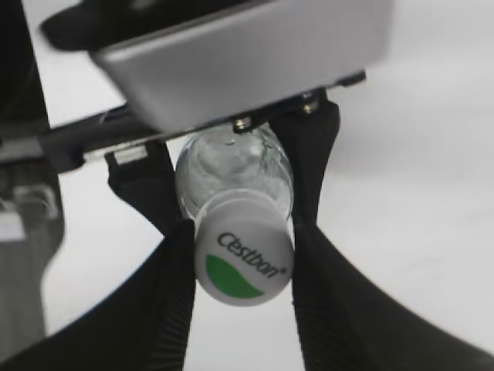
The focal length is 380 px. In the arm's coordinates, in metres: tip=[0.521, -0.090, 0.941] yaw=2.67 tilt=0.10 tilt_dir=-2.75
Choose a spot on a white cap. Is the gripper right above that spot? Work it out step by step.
White cap: pixel (245, 259)
Spot straight below the gripper: (245, 250)
Error right in the image ≈ -0.001 m
Error up in the image ≈ 0.002 m
Image right, in the arm's axes = (cos(yaw), sin(yaw)) = (cos(2.67), sin(2.67)) = (-0.891, 0.454)
Image up, in the arm's axes = (-sin(yaw), cos(yaw)) = (-0.454, -0.891)
Move = error right · image right + error up · image up = -0.001 · (-0.891, 0.454) + 0.002 · (-0.454, -0.891) = (0.000, -0.002) m
New position = tip + move = (0.521, -0.090) + (0.000, -0.002) = (0.521, -0.092) m
Distance to move = √(0.000² + (-0.002)²) = 0.002 m
Lined up (within 0.02 m)? 0.002 < 0.02, so yes
